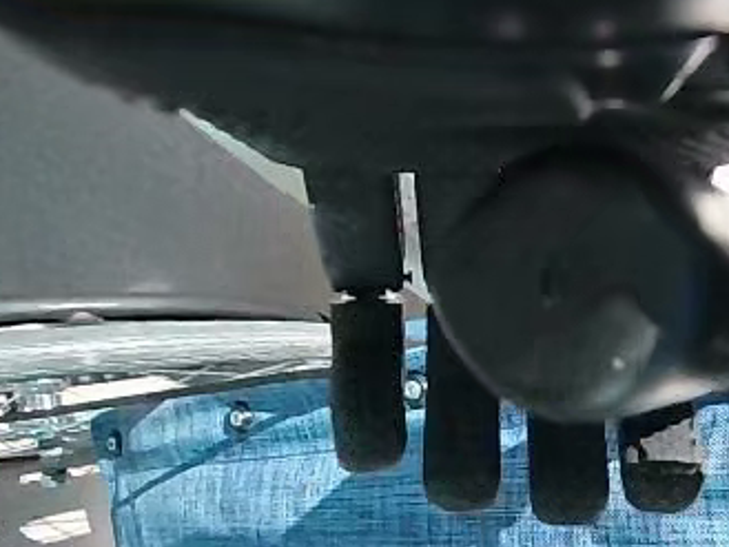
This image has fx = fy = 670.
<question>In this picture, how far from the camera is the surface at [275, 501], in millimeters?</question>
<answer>~344 millimeters</answer>
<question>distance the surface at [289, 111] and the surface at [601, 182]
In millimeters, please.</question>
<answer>~33 millimeters</answer>
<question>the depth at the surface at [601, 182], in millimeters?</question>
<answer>~75 millimeters</answer>
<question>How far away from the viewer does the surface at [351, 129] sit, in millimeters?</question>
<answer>~75 millimeters</answer>
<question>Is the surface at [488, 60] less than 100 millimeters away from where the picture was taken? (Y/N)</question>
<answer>Y</answer>
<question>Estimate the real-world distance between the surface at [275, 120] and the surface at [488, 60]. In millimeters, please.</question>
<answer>~24 millimeters</answer>
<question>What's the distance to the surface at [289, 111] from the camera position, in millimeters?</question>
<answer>~73 millimeters</answer>
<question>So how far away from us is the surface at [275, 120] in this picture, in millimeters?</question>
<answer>~75 millimeters</answer>
